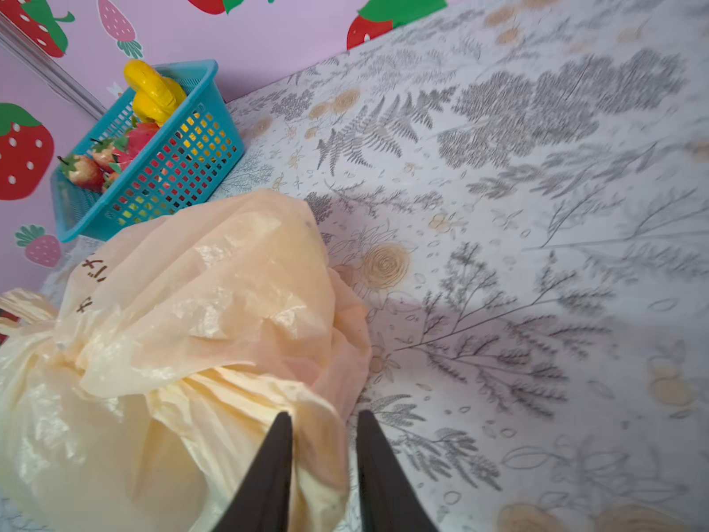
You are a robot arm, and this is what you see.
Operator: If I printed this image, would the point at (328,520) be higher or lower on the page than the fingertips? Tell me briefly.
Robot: The point at (328,520) is lower in the image.
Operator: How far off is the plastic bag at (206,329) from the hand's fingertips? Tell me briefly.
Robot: The plastic bag at (206,329) is located 5.9 cm from the end effector's fingertips.
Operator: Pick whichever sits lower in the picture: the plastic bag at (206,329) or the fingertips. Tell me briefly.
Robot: The fingertips are lower in the picture.
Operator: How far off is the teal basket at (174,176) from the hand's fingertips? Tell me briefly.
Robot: The teal basket at (174,176) is located 36.4 cm from the end effector's fingertips.
